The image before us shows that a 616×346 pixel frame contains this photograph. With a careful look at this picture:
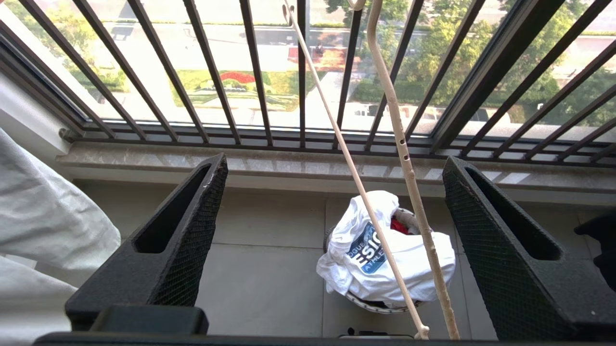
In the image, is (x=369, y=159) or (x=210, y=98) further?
(x=369, y=159)

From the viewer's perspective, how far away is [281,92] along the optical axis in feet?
3.367

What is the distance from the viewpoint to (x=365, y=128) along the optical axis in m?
1.208

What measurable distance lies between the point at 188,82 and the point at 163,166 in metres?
0.464

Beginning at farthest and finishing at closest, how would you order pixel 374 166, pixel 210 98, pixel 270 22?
pixel 374 166
pixel 210 98
pixel 270 22

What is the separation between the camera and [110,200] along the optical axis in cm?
154.0

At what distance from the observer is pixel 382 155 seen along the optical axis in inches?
50.74

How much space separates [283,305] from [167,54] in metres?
1.063

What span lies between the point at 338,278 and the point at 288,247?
17.03 inches

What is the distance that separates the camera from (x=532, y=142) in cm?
123.6

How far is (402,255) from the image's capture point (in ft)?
3.388

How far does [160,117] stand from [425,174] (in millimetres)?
1056

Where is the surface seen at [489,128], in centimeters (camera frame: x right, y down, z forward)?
(63.0, -16.7, 109.1)

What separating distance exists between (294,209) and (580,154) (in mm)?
1218

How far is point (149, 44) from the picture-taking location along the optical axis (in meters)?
0.862

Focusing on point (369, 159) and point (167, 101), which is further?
point (369, 159)

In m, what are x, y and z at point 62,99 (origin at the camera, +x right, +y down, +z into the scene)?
(-0.943, -0.295, 1.197)

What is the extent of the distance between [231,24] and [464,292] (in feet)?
4.477

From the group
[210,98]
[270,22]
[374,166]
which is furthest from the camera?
[374,166]

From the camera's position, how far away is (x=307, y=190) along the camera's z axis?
1.476 meters

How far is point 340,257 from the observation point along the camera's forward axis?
3.510 feet

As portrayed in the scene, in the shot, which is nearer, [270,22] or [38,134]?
[270,22]

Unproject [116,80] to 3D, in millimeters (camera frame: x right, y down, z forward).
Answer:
(-635, -317, 1033)
